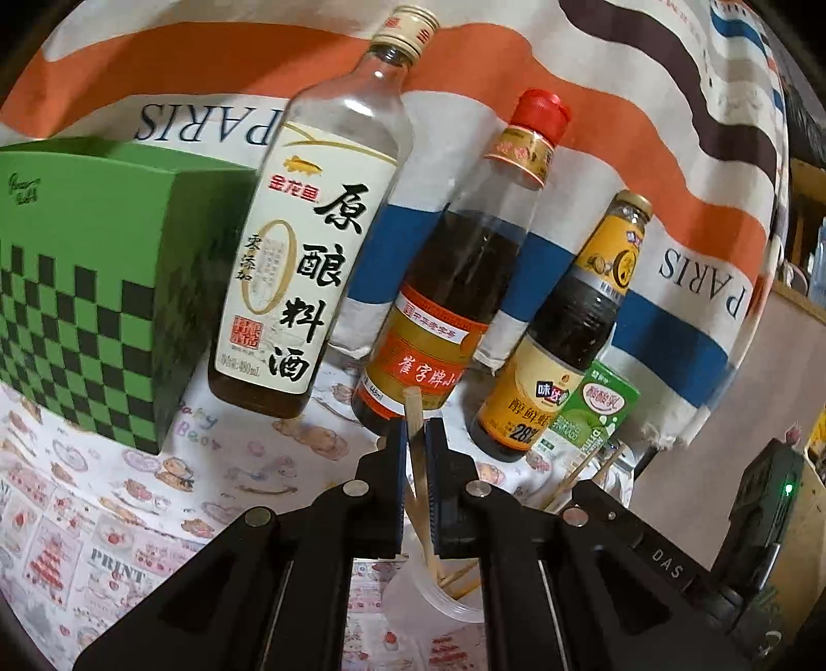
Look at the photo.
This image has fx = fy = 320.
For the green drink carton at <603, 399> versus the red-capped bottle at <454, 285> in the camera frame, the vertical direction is down.
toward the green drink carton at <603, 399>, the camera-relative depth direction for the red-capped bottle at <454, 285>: farther
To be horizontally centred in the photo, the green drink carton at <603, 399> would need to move left.
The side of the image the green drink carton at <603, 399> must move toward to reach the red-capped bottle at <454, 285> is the left.
